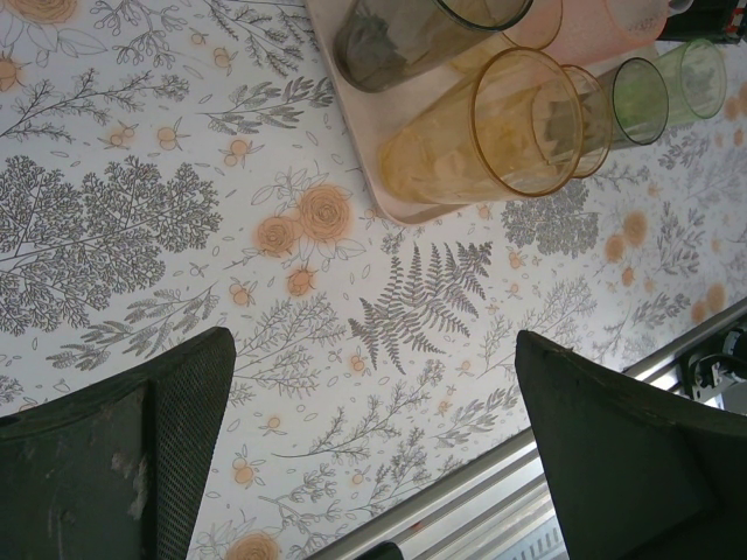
Input: how far do I still have to push forward to be even with the tray at 375,116
A) 0.25 m B) 0.16 m C) 0.10 m
Output: A
